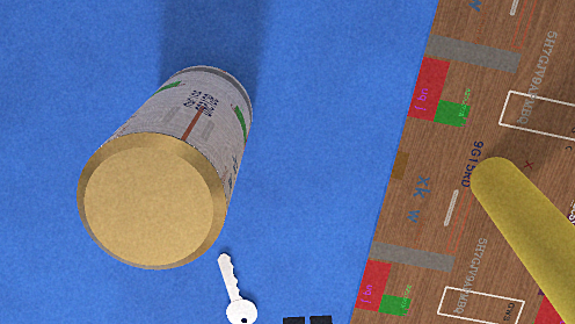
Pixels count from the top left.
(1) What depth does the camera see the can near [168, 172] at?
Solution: Close to 0.211 metres.
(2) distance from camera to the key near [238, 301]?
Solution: Looks like 0.378 metres.
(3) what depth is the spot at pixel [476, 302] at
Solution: The camera is 1.191 metres from the spot at pixel [476, 302].
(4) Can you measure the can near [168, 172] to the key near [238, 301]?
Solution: ~0.187 metres
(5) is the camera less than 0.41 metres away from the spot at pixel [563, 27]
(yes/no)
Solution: No
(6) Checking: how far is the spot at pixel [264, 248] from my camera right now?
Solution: That's 0.370 metres.
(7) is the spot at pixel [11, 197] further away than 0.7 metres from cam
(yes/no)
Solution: No
